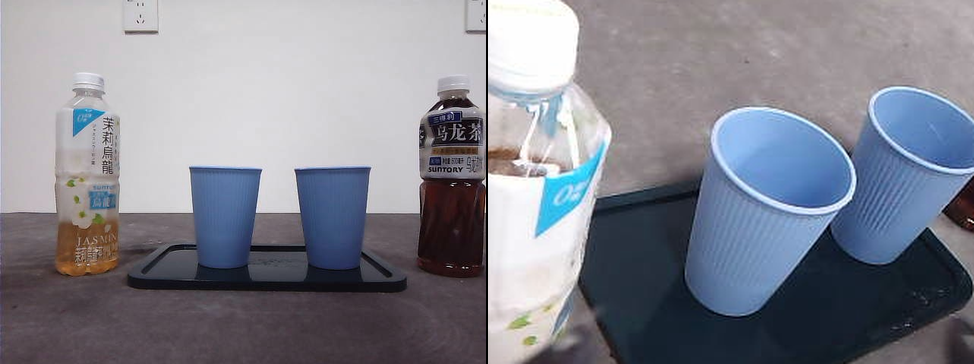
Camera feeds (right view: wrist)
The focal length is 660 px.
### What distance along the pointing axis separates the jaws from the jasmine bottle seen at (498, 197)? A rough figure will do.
0.09m

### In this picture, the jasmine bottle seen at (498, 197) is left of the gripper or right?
Left

